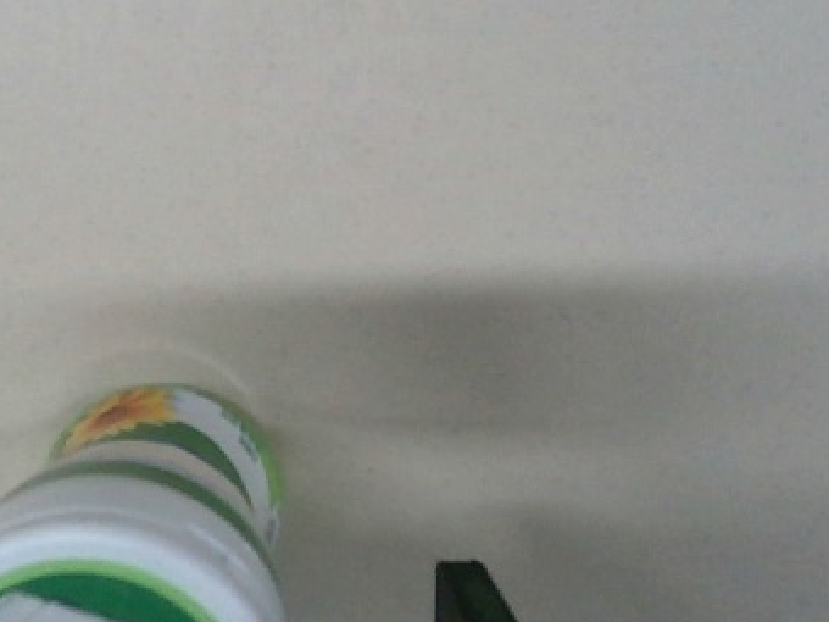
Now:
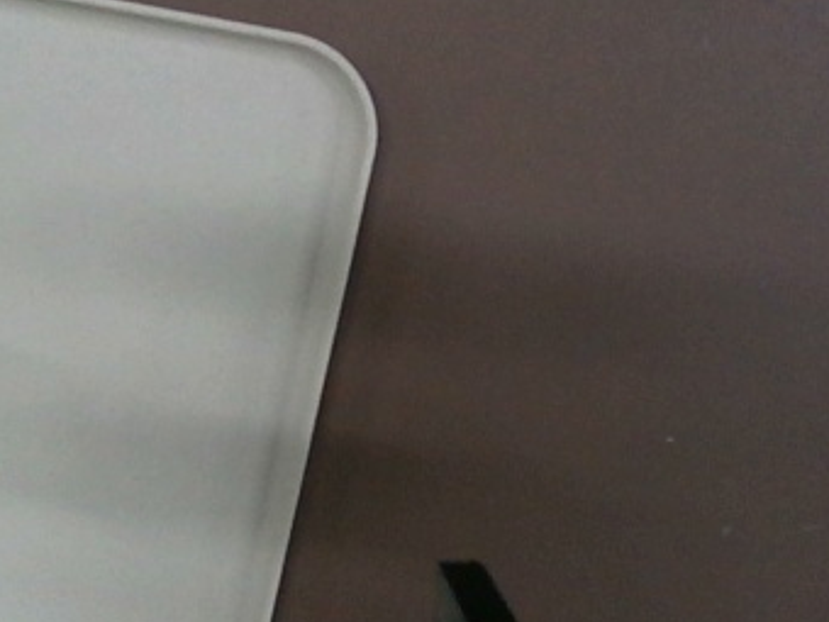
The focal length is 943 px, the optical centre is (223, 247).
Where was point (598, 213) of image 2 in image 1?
out of view
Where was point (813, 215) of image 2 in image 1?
out of view
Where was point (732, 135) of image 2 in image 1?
out of view
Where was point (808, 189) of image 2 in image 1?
out of view
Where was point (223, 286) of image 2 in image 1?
out of view
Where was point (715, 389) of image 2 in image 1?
out of view
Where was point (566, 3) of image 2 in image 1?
out of view
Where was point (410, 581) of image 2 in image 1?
out of view
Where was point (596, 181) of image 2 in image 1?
out of view
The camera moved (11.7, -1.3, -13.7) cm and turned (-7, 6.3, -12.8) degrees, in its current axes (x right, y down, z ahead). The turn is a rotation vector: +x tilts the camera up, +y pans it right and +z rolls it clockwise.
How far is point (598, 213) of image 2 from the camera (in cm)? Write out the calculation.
In image 1: out of view, so can't triangulate
Estimated depth ≈ 33.6 cm
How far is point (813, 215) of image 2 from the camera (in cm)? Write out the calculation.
In image 1: out of view, so can't triangulate
Estimated depth ≈ 33.6 cm
